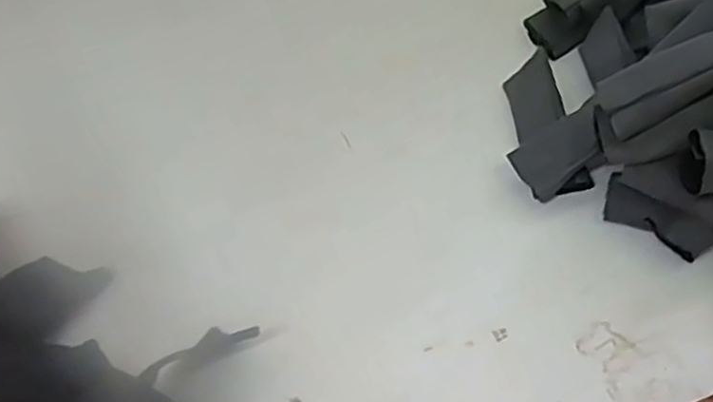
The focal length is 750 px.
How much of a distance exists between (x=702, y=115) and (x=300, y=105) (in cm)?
30.5

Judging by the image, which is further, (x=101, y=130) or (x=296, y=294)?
(x=101, y=130)

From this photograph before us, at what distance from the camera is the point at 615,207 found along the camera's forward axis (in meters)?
0.457

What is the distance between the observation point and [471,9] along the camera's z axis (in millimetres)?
618

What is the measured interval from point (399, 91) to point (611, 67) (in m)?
0.160

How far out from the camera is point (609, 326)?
16.92 inches

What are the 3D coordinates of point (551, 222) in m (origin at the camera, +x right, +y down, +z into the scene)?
(0.128, 0.014, 0.474)

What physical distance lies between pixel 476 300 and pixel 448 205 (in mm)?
72

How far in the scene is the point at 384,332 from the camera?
456mm

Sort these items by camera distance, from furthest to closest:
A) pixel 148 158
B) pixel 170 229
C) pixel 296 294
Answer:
1. pixel 148 158
2. pixel 170 229
3. pixel 296 294

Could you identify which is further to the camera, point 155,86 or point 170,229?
point 155,86

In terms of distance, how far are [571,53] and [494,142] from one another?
9.3 centimetres

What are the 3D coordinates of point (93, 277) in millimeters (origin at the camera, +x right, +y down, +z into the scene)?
(-165, 51, 510)

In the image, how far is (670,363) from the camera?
1.339 ft

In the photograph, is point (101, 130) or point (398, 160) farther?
point (101, 130)

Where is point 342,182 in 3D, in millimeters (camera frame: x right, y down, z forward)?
(-7, -11, 529)

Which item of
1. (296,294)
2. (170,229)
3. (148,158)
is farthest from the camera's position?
(148,158)

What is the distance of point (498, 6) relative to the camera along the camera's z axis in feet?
1.994

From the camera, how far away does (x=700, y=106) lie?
394 mm

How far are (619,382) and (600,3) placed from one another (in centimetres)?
27.5

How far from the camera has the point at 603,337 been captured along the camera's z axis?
426mm

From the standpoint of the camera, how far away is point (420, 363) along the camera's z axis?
43.9 cm

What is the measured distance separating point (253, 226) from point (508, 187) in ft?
0.568
